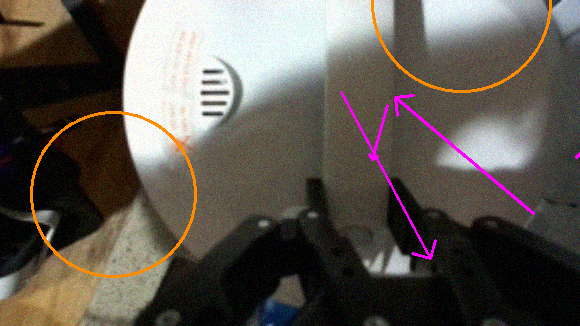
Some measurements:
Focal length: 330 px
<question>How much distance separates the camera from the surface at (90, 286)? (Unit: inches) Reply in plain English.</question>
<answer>Estimated at 60.0 inches.</answer>
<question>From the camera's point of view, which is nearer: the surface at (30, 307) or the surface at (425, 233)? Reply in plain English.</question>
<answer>The surface at (425, 233) is closer to the camera.</answer>
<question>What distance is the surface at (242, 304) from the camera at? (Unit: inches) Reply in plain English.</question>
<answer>The depth is 4.0 inches.</answer>
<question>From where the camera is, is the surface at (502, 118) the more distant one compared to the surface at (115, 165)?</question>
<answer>no</answer>
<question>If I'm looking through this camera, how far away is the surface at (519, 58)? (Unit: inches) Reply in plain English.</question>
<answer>7.0 inches.</answer>
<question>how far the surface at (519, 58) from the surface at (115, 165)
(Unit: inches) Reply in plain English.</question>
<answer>They're about 57.2 inches apart.</answer>
